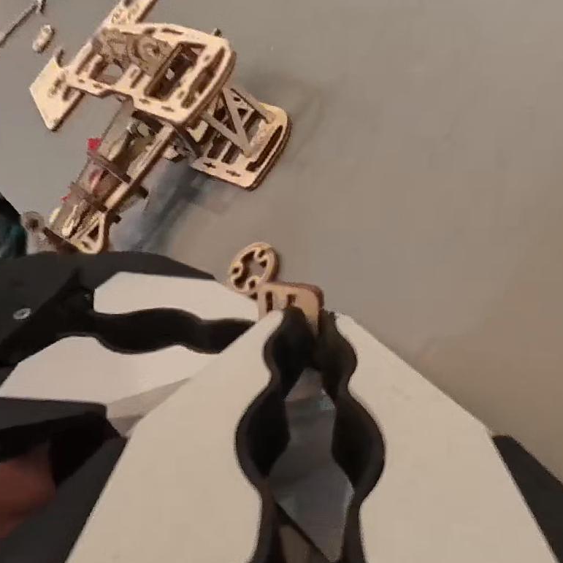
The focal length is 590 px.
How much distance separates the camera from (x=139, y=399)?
15.5 centimetres

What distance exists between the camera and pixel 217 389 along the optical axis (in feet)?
0.344

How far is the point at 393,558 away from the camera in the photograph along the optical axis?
2.69 inches

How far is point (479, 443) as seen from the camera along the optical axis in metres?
0.088

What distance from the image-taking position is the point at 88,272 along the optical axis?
0.218 m

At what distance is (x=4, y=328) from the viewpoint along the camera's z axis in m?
0.192

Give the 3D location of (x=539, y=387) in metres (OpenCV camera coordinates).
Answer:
(0.071, 0.031, 0.155)

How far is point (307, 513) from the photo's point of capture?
17.9 cm

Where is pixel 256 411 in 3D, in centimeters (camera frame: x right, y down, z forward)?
(-0.4, 2.4, 9.9)

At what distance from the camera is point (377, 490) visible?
0.080 m

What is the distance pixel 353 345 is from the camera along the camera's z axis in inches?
4.62
